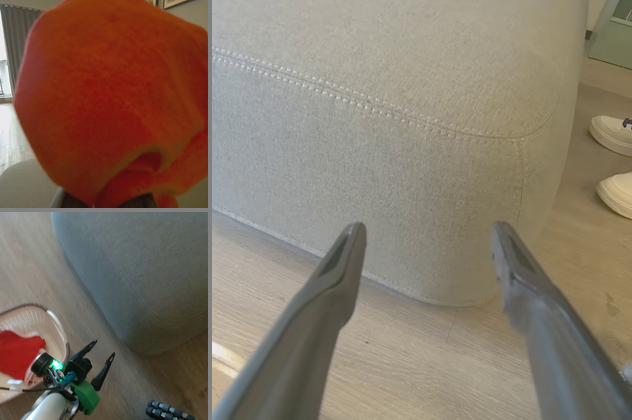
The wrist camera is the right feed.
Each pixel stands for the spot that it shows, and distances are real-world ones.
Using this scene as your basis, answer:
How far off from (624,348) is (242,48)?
65.1 cm

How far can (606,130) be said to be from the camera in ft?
2.788

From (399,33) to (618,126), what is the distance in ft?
2.568

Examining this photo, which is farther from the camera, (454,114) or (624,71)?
(624,71)

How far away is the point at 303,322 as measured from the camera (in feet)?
0.238

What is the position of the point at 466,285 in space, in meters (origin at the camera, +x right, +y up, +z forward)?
(0.048, -0.082, 0.354)

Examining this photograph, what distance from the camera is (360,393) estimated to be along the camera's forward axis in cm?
42.6

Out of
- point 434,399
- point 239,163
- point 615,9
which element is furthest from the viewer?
point 615,9

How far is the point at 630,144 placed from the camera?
829mm

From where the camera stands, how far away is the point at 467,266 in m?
0.327

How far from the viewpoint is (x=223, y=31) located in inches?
11.75

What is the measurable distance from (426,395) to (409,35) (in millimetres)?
432

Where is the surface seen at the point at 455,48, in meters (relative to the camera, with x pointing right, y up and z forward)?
(0.032, 0.154, 0.295)

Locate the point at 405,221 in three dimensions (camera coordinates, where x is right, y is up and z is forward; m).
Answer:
(-0.015, -0.011, 0.302)

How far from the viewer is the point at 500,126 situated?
10.28 inches

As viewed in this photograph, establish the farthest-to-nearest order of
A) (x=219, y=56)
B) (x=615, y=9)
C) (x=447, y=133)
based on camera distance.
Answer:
(x=615, y=9)
(x=219, y=56)
(x=447, y=133)

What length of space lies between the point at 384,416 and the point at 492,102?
39.4 centimetres

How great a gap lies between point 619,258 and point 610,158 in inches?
13.64

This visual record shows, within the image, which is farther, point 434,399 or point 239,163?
point 434,399

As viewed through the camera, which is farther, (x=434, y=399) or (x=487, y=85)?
(x=434, y=399)

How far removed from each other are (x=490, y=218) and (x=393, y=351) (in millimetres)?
284

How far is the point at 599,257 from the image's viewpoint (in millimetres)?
618

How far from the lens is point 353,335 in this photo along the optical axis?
0.473m
